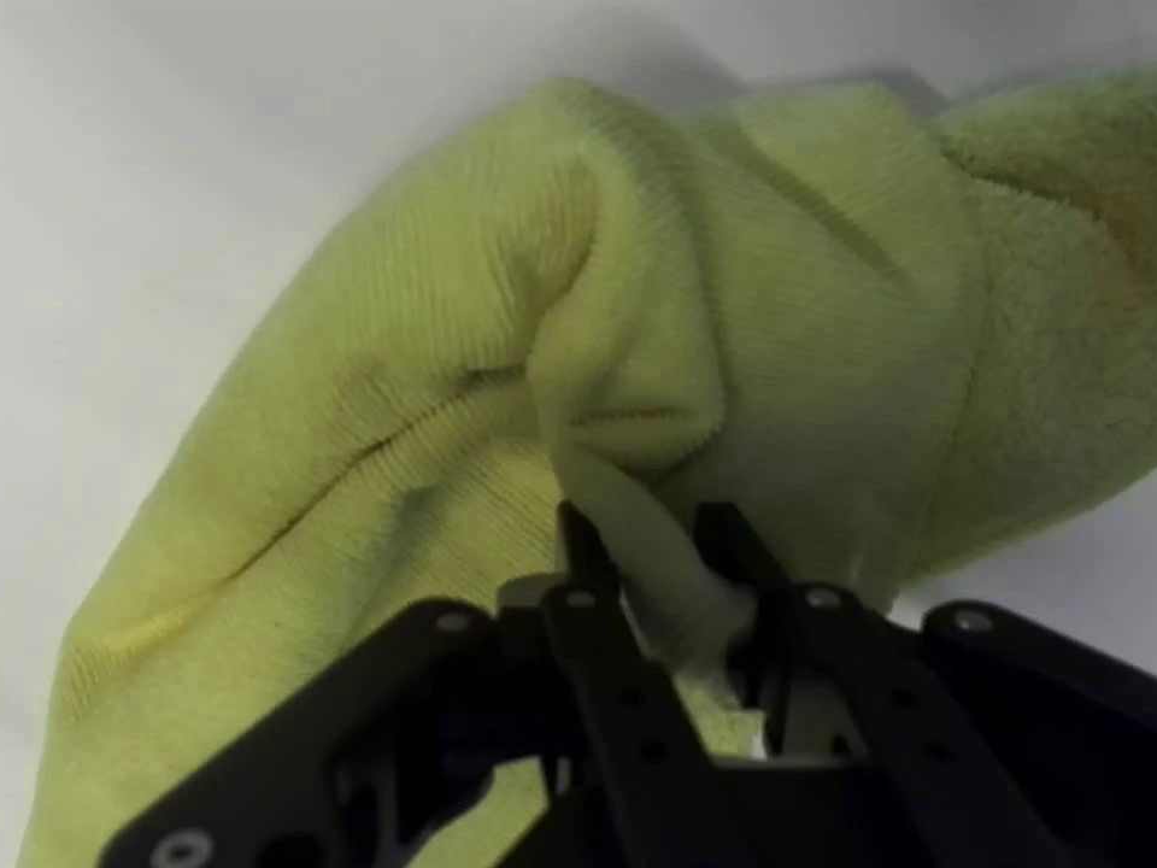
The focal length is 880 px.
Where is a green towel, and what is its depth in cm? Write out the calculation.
Pixel: (805, 305)
Edge pixels: (519, 101), (702, 660)
Size in the image = √((702 − 519)² + (660 − 101)²) = 588 px
Real size ≈ 9.7 cm
Distance = focal length × real size ÷ size in the image = 880 × 9.7 ÷ 588 = 14.5 cm
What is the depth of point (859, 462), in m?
0.162
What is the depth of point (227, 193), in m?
0.177
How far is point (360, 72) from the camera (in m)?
0.169
